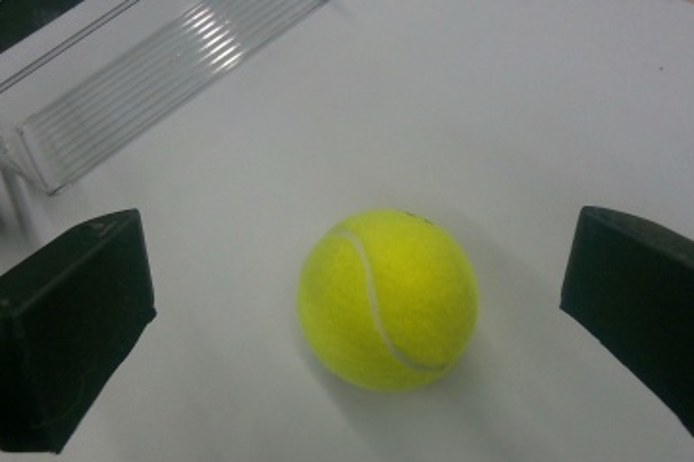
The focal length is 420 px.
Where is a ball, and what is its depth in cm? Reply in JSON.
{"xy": [388, 287], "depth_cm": 12.8}
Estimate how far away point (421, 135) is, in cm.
23.3
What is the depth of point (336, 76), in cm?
27.1
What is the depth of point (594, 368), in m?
0.160
